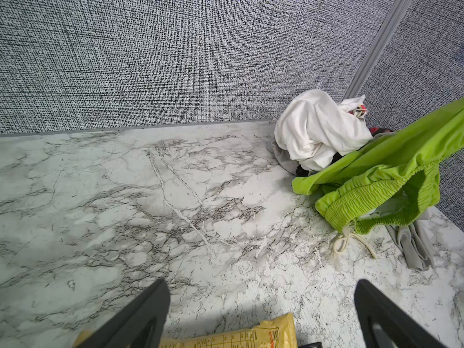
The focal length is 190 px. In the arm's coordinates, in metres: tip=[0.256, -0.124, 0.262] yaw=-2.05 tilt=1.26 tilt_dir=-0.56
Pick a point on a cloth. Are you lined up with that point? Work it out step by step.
Cloth: at (318, 129)
Where the gripper would land if lowered vertically: below the image
Gap right in the image ≈ 0.162 m
Gap up in the image ≈ 0.342 m
Image right, in the arm's axes = (cos(yaw), sin(yaw)) = (cos(-2.05), sin(-2.05)) = (-0.461, -0.887)
Image up, in the arm's axes = (-sin(yaw), cos(yaw)) = (0.887, -0.461)
Move = gap right × image right + gap up × image up = 0.162 × (-0.461, -0.887) + 0.342 × (0.887, -0.461) = (0.229, -0.301) m
Target = tip + move = (0.256, -0.124) + (0.229, -0.301) = (0.485, -0.425) m
Length of the move = √(0.229² + (-0.301)²) = 0.378 m
Lined up (within 0.02 m)? 0.378 ≥ 0.02, so no
